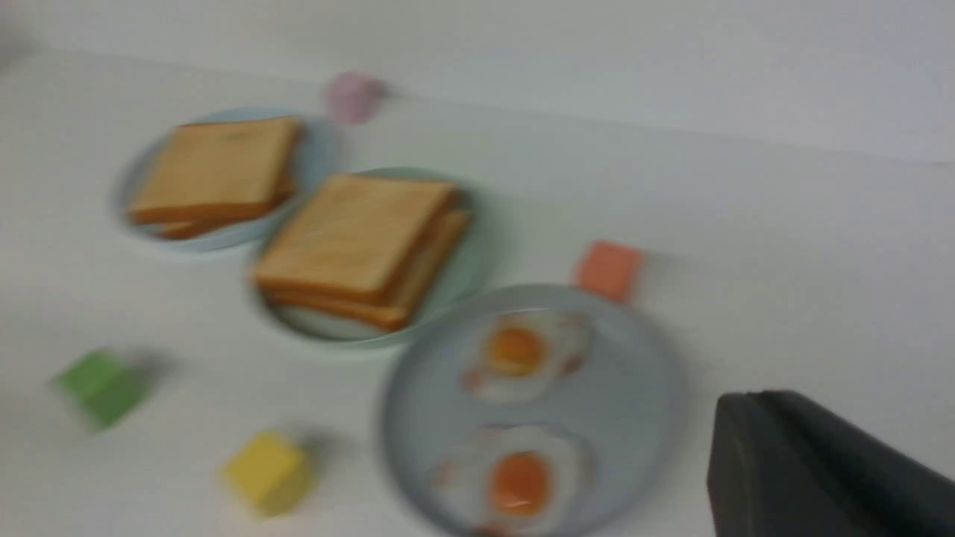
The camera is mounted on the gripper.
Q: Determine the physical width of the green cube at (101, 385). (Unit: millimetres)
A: 45 millimetres
